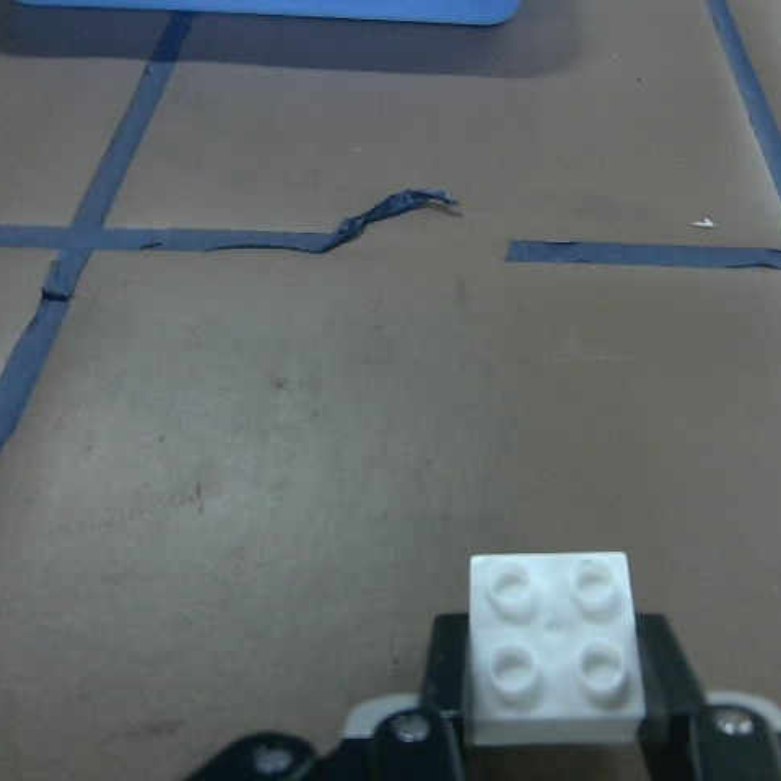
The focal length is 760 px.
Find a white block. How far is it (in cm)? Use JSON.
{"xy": [554, 658], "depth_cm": 14.0}
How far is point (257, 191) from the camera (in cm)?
25.8
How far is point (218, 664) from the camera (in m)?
0.164
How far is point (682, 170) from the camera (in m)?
0.280
